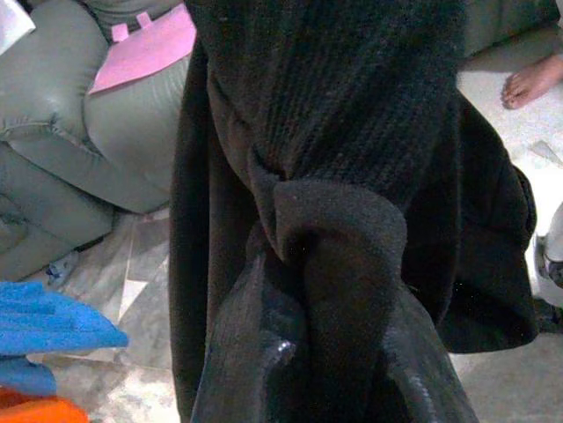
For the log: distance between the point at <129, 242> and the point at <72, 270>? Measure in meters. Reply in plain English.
The distance of the point at <129, 242> from the point at <72, 270> is about 0.239 m.
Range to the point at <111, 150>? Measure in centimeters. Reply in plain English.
The camera sees the point at <111, 150> at a depth of 87.1 cm.
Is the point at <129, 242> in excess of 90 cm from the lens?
Yep
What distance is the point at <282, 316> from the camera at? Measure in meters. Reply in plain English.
The estimated depth of the point at <282, 316> from the camera is 0.059 m.
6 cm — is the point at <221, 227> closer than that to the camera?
Nope
